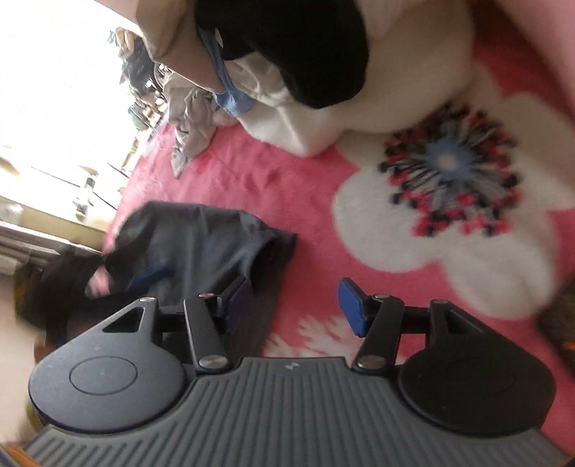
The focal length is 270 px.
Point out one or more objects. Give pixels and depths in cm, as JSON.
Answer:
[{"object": "large white flower", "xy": [449, 200], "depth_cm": 19.0}]

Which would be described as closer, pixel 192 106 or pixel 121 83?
pixel 192 106

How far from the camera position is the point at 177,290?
0.36 meters

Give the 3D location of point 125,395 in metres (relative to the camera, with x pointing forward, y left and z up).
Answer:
(0.038, 0.034, -0.035)

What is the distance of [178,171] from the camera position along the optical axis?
1.630ft

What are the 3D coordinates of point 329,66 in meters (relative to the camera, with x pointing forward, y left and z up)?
(0.172, -0.026, 0.114)

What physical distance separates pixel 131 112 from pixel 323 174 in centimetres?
242.7

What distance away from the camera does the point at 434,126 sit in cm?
21.3

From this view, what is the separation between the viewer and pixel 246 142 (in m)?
0.38

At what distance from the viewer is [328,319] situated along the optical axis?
0.23m

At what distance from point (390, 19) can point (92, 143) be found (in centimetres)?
289.1

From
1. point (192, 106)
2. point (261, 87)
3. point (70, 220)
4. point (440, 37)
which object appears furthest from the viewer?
point (70, 220)

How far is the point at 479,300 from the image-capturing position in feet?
0.50

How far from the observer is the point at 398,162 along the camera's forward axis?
0.755ft

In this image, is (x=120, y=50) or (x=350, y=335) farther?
(x=120, y=50)

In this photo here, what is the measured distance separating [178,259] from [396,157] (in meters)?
0.33

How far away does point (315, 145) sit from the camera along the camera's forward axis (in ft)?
0.89

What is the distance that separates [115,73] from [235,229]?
250.6 cm
